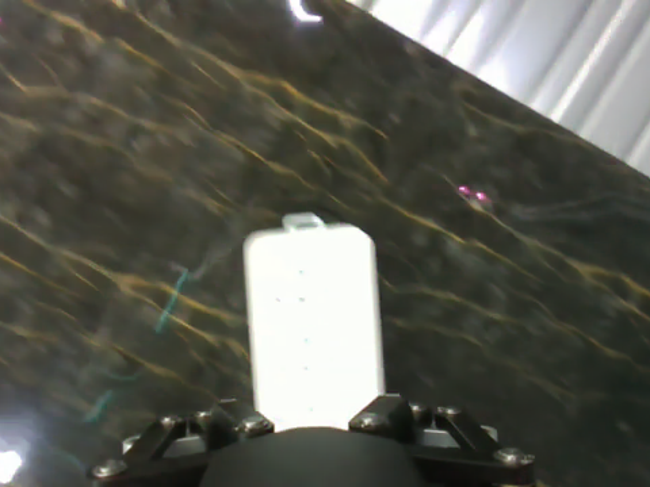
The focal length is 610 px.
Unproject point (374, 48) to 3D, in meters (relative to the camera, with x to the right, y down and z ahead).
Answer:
(0.031, -0.124, 0.386)

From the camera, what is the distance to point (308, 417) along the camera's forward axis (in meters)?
0.364

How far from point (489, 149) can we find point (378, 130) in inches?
2.91

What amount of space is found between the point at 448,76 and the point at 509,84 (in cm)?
4.1

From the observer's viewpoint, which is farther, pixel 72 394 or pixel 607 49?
pixel 607 49

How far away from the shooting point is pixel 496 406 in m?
0.407

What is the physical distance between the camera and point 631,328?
41.4 centimetres

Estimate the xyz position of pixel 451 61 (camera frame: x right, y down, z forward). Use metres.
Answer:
(0.081, -0.117, 0.393)

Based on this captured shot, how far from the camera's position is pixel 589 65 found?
0.404 meters

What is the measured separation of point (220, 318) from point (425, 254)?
0.138 metres

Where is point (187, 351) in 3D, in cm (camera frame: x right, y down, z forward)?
(-8.6, 6.7, 38.3)

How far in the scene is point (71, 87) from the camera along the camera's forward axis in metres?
0.367

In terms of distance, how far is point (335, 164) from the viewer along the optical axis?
0.387 metres

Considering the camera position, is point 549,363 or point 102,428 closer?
point 102,428

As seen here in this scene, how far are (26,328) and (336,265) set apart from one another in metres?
0.192

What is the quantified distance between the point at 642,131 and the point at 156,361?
1.150ft

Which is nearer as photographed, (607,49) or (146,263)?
(146,263)

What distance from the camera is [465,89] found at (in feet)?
1.291

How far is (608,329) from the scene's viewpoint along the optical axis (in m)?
0.412

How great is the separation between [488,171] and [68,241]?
0.876ft

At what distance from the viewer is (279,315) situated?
359 millimetres
